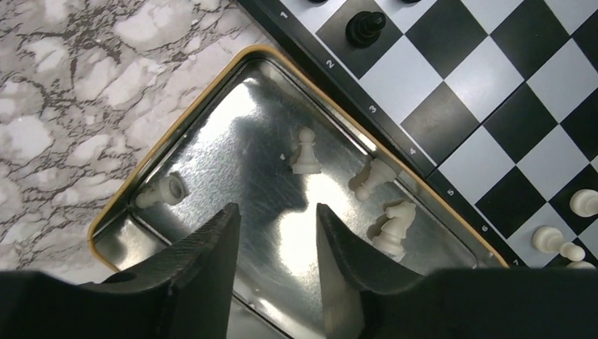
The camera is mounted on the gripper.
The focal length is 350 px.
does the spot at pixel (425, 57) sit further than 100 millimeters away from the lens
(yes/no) yes
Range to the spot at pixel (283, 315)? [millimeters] Close to 212 millimeters.
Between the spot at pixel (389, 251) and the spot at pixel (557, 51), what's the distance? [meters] ~0.137 meters
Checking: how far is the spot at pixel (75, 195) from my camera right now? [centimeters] 18.8 centimeters or so.
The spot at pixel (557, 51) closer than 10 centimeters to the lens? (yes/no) no
